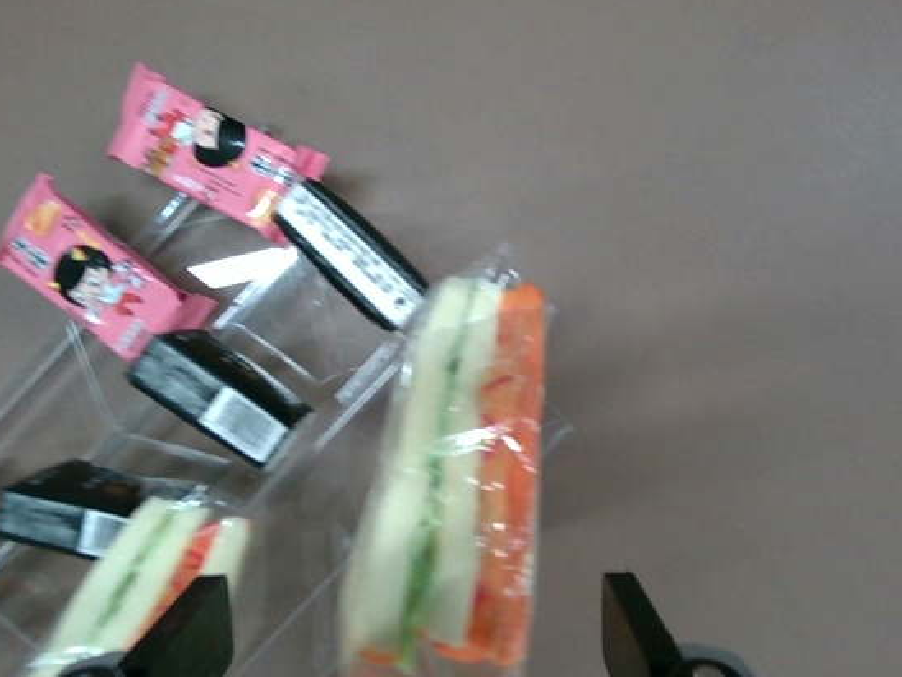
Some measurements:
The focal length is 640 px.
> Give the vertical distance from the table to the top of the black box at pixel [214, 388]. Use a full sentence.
Measured up from the table, the highest point of the black box at pixel [214, 388] is at 14.1 centimetres.
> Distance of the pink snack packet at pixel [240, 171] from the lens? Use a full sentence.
The distance between the lens and the pink snack packet at pixel [240, 171] is 34.3 centimetres.
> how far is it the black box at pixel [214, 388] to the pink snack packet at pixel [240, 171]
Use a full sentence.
The estimated distance from the pink snack packet at pixel [240, 171] to the black box at pixel [214, 388] is 13.4 centimetres.
